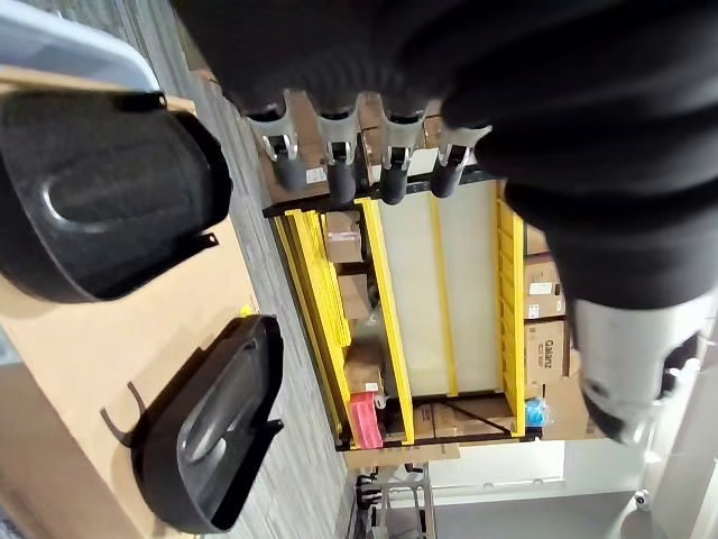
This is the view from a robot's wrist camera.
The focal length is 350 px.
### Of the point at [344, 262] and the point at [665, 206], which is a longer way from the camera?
point at [344, 262]

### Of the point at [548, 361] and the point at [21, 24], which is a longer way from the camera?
point at [548, 361]

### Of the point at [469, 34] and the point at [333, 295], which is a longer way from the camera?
point at [333, 295]

